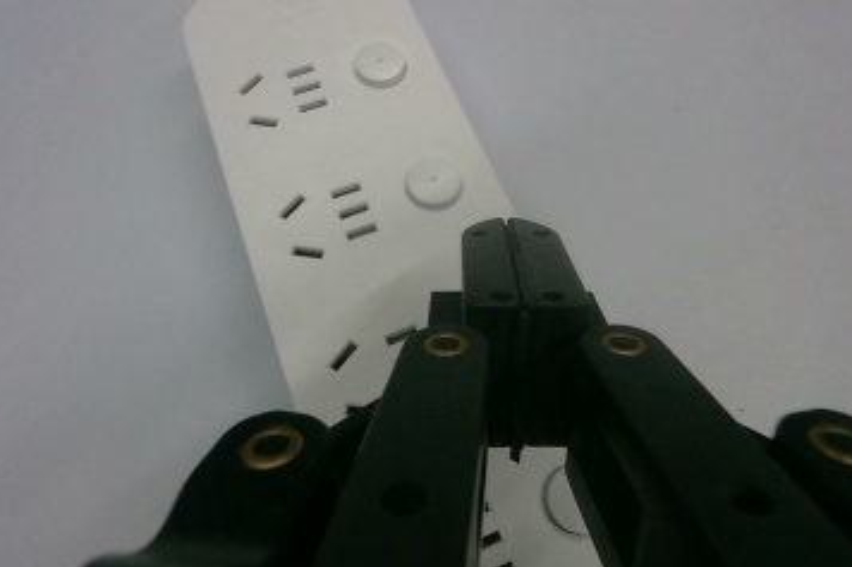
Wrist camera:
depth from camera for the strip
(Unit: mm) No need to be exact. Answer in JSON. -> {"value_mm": 141}
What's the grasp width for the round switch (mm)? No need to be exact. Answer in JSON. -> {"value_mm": 14}
